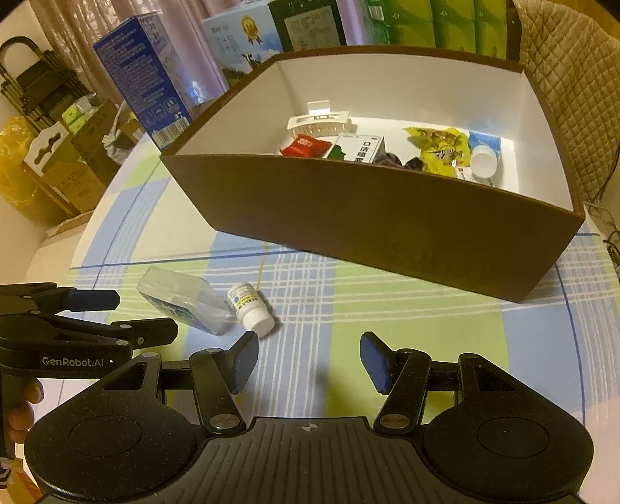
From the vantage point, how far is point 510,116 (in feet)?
0.877

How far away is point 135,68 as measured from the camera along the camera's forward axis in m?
0.338

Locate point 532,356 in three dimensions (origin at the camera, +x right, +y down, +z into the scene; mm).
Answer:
(182, 72, 177)

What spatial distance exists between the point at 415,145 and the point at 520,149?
0.140 meters

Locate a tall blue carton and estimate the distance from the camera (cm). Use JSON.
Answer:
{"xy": [143, 73], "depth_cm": 35.3}

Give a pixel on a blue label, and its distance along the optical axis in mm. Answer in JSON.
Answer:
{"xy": [183, 311], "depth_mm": 236}

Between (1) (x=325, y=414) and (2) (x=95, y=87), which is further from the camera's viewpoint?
(2) (x=95, y=87)

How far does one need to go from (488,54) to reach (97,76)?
1.959 meters

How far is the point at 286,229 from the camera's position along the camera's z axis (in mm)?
264

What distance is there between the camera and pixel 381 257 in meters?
0.238

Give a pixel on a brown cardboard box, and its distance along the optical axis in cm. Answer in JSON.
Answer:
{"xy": [371, 221], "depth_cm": 20.2}

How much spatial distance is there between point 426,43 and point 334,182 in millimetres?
350

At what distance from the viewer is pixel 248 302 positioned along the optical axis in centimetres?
24.4

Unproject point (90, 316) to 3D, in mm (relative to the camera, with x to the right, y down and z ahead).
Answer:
(-317, 69, 327)

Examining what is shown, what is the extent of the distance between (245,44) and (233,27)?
1.65 inches

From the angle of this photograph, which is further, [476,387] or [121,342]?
[121,342]

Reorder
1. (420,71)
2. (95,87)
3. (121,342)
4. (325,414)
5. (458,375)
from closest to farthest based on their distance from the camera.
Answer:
(458,375) → (121,342) → (325,414) → (420,71) → (95,87)

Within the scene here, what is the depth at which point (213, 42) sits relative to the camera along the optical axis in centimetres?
44.6

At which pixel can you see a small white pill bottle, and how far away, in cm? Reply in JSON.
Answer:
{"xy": [252, 306], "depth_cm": 24.2}

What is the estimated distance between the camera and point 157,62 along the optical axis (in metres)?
0.350

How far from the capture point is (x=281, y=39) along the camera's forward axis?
0.321 metres
